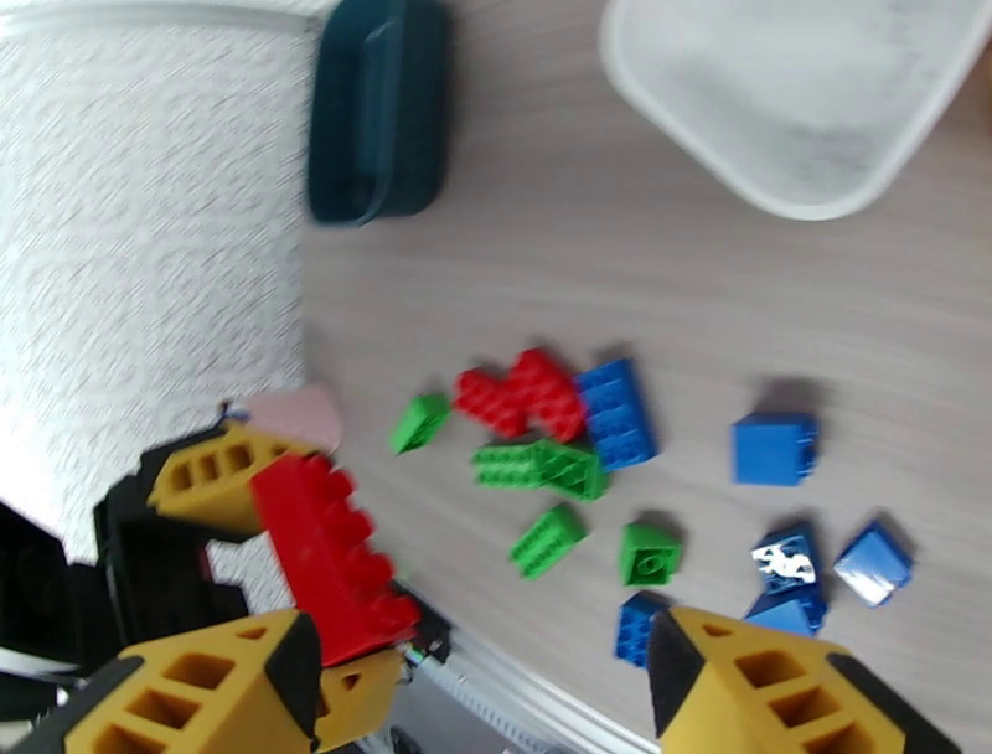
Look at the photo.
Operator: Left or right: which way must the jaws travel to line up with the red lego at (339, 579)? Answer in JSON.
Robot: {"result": "left"}
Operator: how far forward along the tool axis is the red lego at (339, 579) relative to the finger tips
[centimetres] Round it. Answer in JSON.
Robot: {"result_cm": 3}
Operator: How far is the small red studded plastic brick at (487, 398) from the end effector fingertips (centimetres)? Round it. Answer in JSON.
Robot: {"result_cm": 30}
